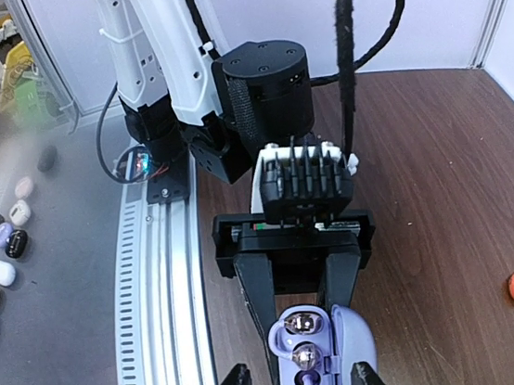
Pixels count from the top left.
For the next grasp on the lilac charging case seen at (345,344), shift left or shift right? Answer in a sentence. From the hand's current position, the lilac charging case seen at (345,344) is to the right.
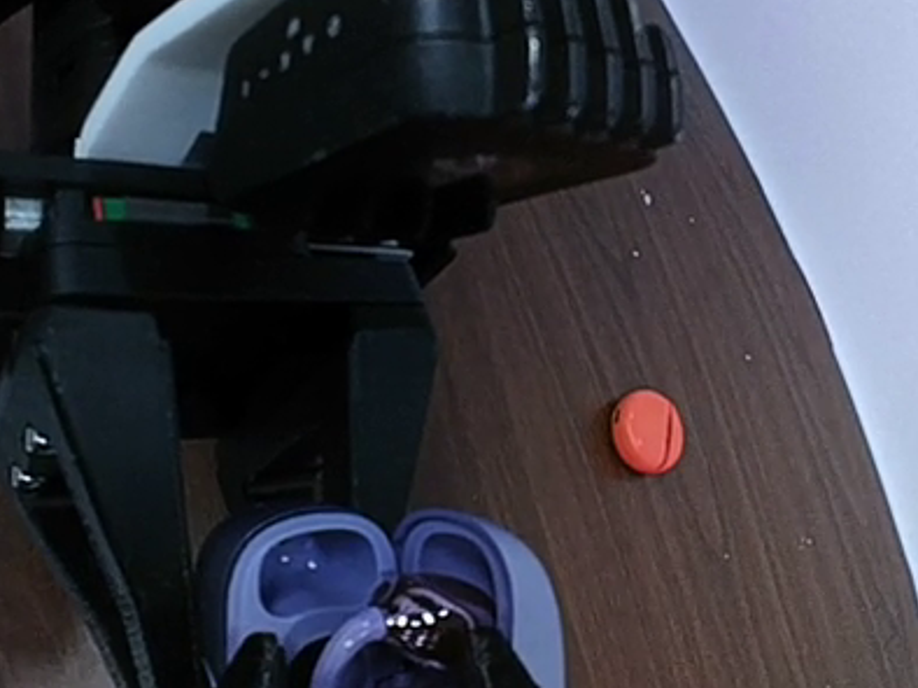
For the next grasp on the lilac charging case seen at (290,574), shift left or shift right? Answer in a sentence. From the hand's current position, the lilac charging case seen at (290,574) is to the left.
